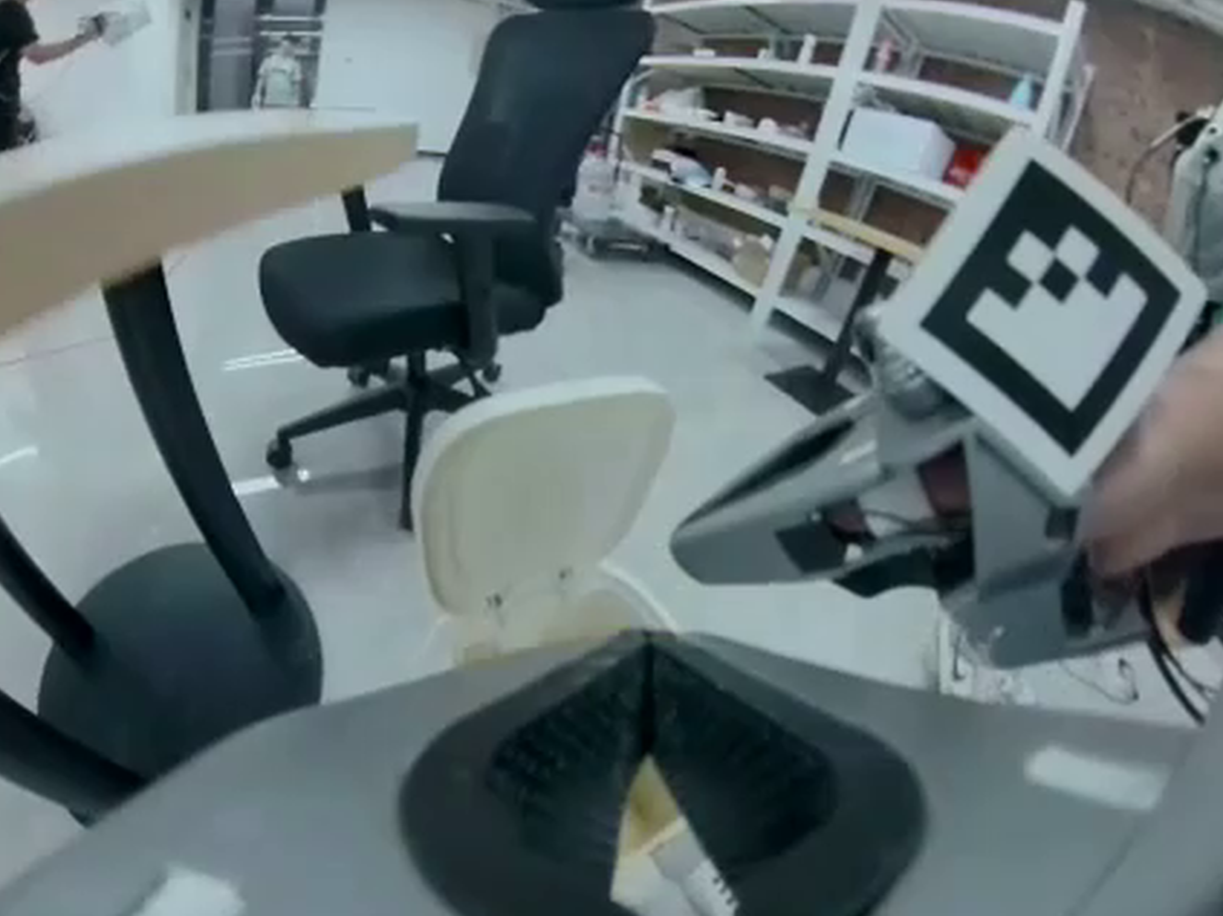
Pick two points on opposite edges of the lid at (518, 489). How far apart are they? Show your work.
Actual size ≈ 17.4 cm
Edges: (419, 528), (670, 432)
Size in the image = √((670 − 419)² + (528 − 432)²) = 269 px
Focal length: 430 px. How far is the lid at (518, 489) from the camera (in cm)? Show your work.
Depth = focal length × actual size / size in the image = 430 × 17.4 / 269 = 27.8 cm
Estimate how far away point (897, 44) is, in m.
1.779
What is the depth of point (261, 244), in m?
1.932
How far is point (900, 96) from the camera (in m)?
1.600
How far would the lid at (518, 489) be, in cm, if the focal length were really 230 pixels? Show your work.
Depth = focal length × actual size / size in the image = 230 × 17.4 / 269 = 14.9 cm
